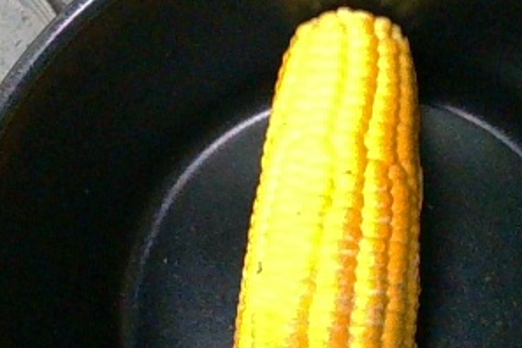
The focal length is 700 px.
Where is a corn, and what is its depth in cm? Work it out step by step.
Position in the image: (324, 345)
Opposite edges: (240, 299), (415, 317)
Apparent span = sqrt((415 - 240)^2 + (317 - 299)^2) = 176 px
Physical span ≈ 4.7 cm
Distance from the camera = focal length * physical span / apparent span = 700 * 4.7 / 176 = 18.7 cm
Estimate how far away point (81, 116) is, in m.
0.19
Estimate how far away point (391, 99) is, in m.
0.19
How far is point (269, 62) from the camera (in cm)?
21.1
